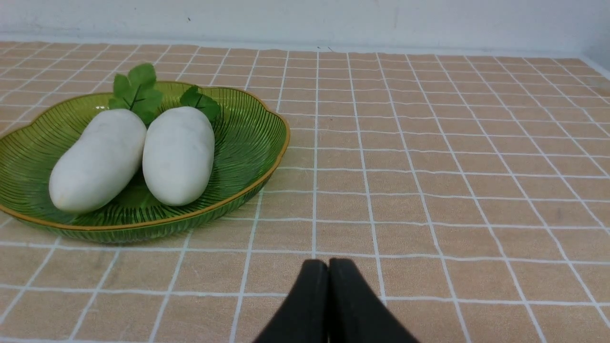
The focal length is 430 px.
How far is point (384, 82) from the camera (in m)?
0.613
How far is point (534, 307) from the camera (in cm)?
29.7
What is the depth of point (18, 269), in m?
0.306
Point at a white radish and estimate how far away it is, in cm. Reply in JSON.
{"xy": [178, 146], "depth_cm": 35.9}
